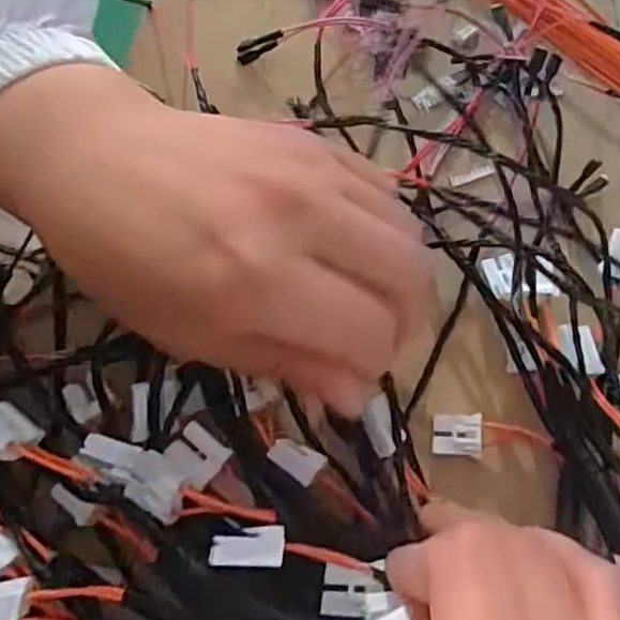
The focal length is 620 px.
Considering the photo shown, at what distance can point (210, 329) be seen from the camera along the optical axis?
187mm

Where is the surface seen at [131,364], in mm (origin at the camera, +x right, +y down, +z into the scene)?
(-63, 15, 265)

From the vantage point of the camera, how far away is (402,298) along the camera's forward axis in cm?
19.3

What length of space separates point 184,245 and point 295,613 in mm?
113

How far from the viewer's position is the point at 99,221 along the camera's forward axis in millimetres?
189

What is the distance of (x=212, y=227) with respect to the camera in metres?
0.173

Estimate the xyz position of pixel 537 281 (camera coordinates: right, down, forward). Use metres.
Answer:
(0.087, -0.011, 0.229)

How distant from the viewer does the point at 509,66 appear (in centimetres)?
25.5

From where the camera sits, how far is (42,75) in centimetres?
20.9

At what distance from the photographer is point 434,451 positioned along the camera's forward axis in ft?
0.796

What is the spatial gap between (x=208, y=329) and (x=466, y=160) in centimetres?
13.2

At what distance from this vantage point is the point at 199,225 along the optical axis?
0.174 m

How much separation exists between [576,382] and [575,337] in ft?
0.051

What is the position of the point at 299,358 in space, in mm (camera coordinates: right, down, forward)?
(-1, 11, 190)

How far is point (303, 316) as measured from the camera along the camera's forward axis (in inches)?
6.98
